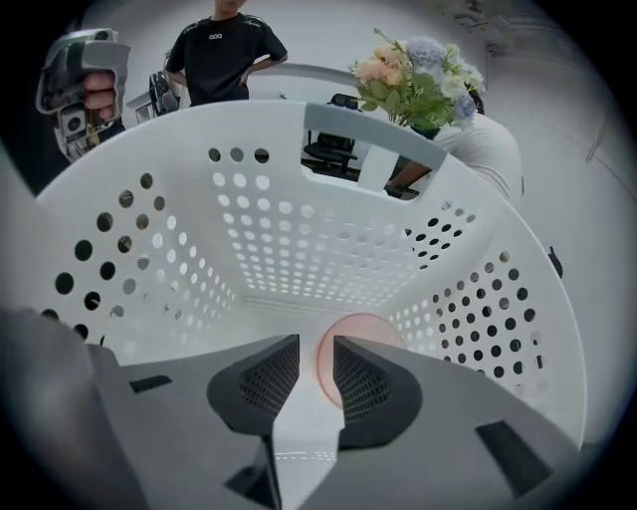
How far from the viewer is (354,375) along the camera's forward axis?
7.1 centimetres

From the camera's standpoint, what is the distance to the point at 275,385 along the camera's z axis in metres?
0.072

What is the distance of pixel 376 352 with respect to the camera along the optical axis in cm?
7.3

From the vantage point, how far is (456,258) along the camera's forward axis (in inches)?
3.89

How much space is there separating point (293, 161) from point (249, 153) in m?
0.026

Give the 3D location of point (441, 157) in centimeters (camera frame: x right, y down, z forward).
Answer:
(6.8, -5.6, 5.8)

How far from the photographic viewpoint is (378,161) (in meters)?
0.300

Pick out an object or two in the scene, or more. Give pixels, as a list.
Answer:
- pale pink cup (363, 335)
- white perforated basket (298, 239)

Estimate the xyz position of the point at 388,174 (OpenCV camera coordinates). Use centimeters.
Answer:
(17.5, -20.6, 31.4)

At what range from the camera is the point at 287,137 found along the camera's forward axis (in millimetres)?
64

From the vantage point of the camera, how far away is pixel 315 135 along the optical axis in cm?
181.9

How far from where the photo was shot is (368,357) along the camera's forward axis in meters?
0.070
